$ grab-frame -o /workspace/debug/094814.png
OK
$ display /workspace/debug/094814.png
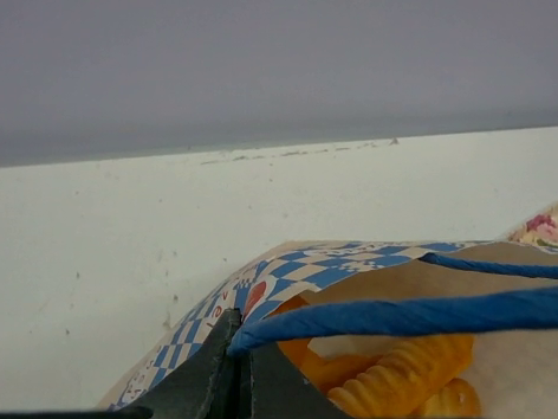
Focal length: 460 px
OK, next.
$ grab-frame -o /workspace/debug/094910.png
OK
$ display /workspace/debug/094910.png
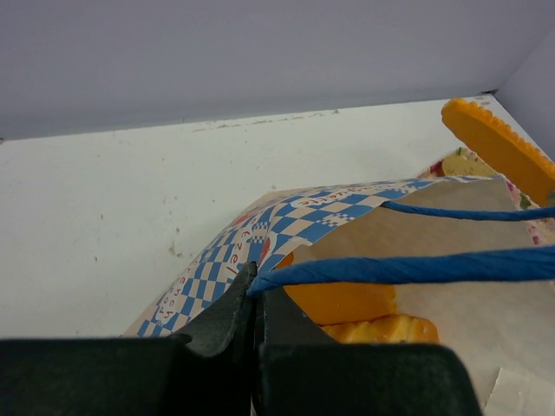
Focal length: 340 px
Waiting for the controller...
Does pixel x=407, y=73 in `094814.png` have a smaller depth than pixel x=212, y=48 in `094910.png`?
No
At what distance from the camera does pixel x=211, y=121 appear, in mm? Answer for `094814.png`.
Approx. 611mm
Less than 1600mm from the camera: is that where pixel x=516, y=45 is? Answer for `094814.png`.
Yes
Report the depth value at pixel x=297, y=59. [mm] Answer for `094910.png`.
Approx. 587mm
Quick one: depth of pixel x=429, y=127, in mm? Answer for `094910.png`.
Approx. 708mm
